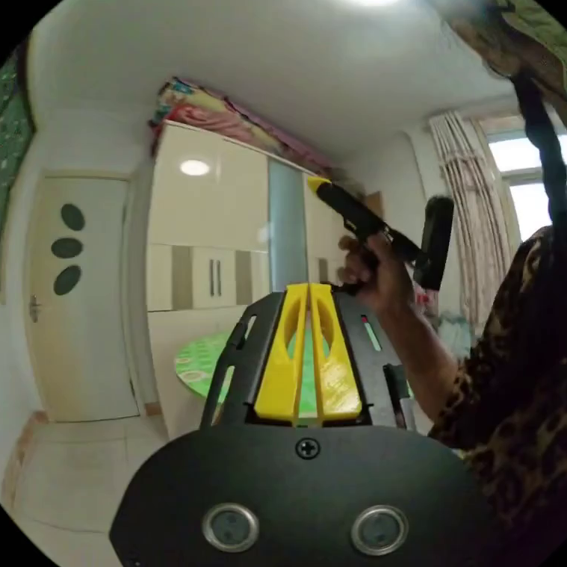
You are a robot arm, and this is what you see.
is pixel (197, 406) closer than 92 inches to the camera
yep
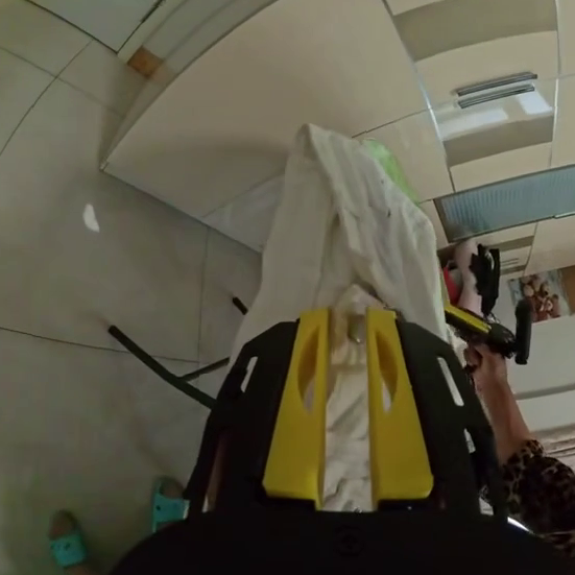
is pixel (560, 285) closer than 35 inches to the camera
nope
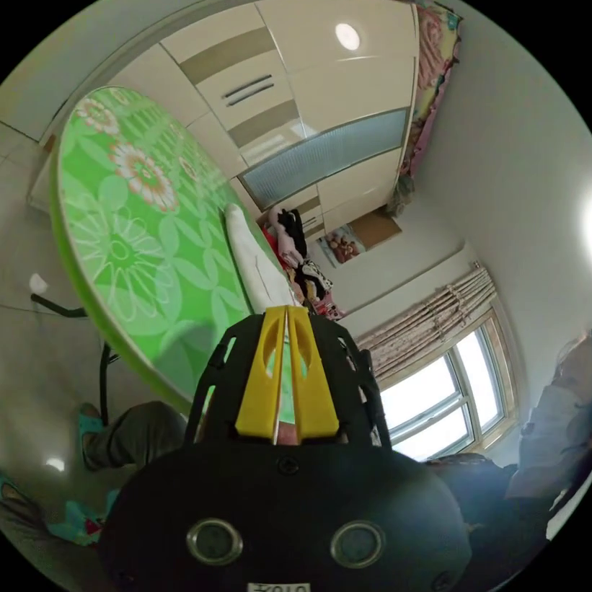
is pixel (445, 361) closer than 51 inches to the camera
nope
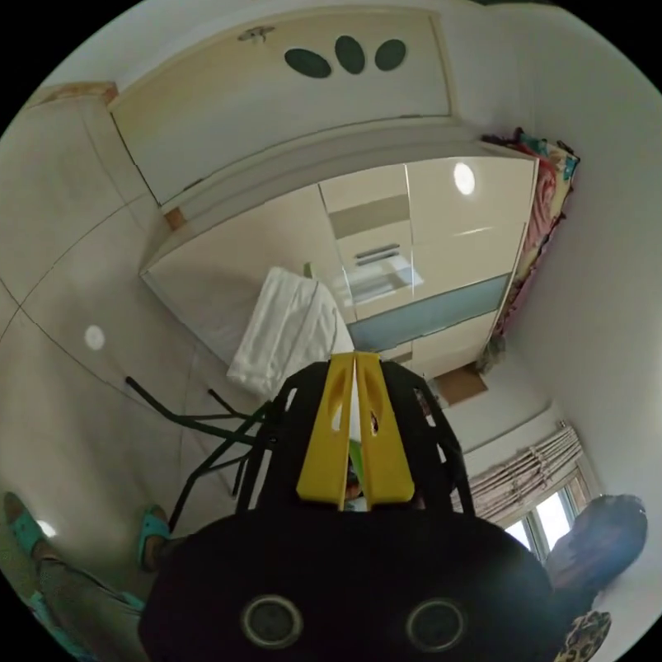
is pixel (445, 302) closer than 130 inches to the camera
yep
